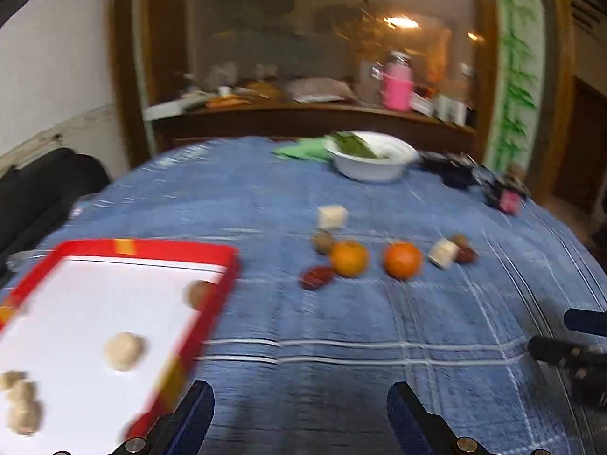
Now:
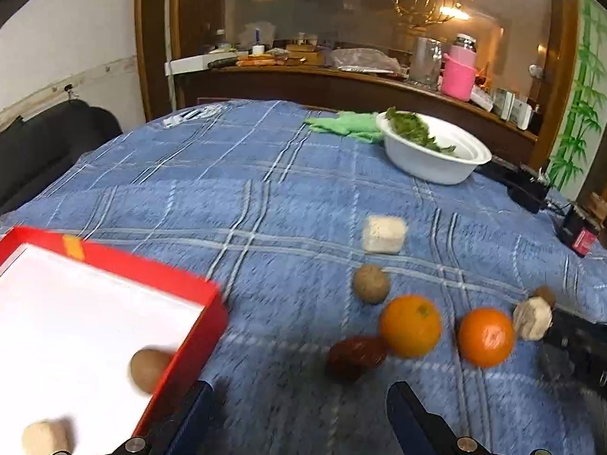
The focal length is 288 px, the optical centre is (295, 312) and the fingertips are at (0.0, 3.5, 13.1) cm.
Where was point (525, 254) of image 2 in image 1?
[447, 218]
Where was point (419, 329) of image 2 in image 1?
[352, 256]
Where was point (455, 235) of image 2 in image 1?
[387, 213]
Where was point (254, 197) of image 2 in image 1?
[242, 208]
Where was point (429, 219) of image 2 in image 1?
[368, 206]
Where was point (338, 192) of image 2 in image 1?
[299, 197]
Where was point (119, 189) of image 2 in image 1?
[144, 213]
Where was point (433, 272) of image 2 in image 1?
[368, 235]
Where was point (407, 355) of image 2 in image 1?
[348, 273]
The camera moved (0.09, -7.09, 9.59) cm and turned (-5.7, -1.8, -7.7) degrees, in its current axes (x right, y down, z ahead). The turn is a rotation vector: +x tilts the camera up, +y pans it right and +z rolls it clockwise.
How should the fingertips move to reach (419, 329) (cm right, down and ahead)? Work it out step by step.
Same point in image 1: (352, 256)
Lens distortion: small
With the camera's turn undone = (352, 256) rotated by (5.7, 1.8, 7.7) degrees = (372, 234)
Disparity in y = 234 - 329 = -95 px
Pixels from centre = 234 - 312 = -78 px
Depth = (focal length · move down - pixels from centre · move ahead) / disparity = (288 · (-7.09) - (-78) · 9.59) / (-95) = (-2041.92 - (-748.02)) / (-95) = -1293.9 / (-95) = 13.6 cm
Right of the camera ≈ 6.3 cm
Down from the camera ≈ 0.9 cm
From the fingertips = (right, down, depth) - fingertips = (6.3, 0.9, 13.6) - (0.0, 3.5, 13.1) = (6.3, -2.6, 0.5) cm
Between the fingers? no
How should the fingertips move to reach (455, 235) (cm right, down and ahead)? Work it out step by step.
Same point in image 1: (387, 213)
Lens distortion: large, but it mostly cancels out here
With the camera's turn undone = (387, 213) rotated by (5.7, 1.8, 7.7) degrees = (416, 193)
Disparity in y = 193 - 235 = -42 px
Pixels from centre = 193 - 312 = -119 px
Depth = (focal length · move down - pixels from centre · move ahead) / disparity = (288 · (-7.09) - (-119) · 9.59) / (-42) = (-2041.92 - (-1141.21)) / (-42) = -900.71 / (-42) = 21.4 cm
Right of the camera ≈ 13.7 cm
Down from the camera ≈ -6.6 cm
From the fingertips = (right, down, depth) - fingertips = (13.7, -6.6, 21.4) - (0.0, 3.5, 13.1) = (13.7, -10.1, 8.3) cm
Between the fingers? no
